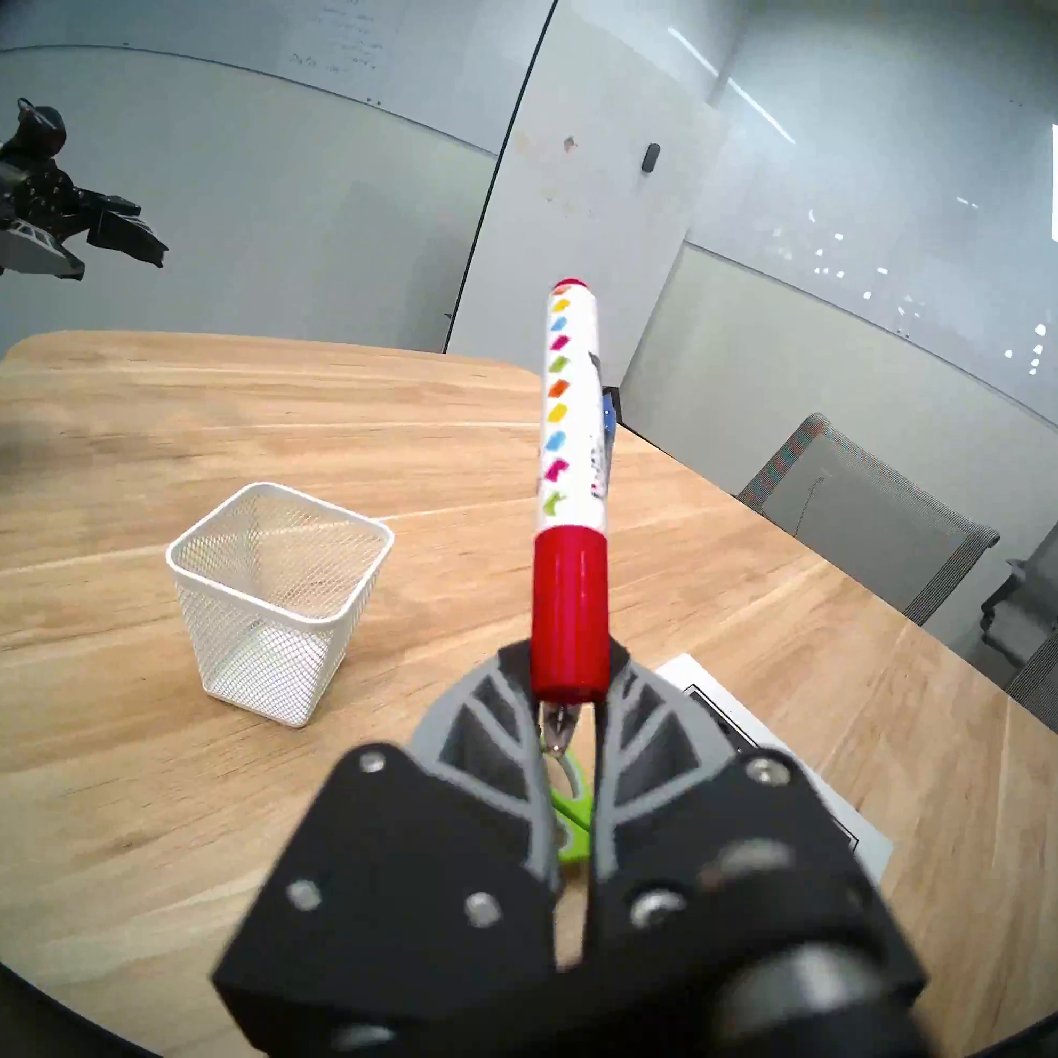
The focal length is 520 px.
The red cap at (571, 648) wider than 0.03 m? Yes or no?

No

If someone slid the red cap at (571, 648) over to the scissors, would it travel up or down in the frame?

Down

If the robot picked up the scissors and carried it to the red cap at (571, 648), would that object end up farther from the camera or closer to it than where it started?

Closer

